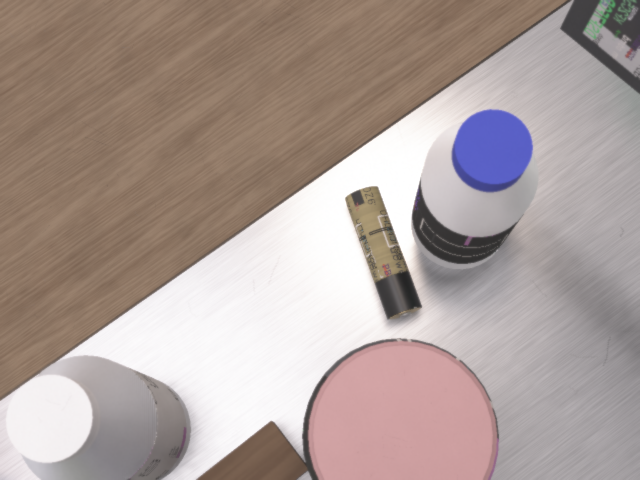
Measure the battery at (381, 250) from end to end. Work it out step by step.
True size ≈ 6.6 cm
Endpoints: (359, 189), (406, 316)
Size in the image = sqrt((406 - 359)^2 + (316 - 189)^2) = 135 px
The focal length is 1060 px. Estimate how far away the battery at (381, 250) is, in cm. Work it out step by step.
Depth = focal length * true size / size in the image = 1060 * 6.6 / 135 = 51.8 cm
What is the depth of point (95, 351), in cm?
52.7
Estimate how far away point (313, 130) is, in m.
1.383
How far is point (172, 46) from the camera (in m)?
1.412
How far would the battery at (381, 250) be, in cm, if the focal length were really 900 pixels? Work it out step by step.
Depth = focal length * true size / size in the image = 900 * 6.6 / 135 = 44.0 cm
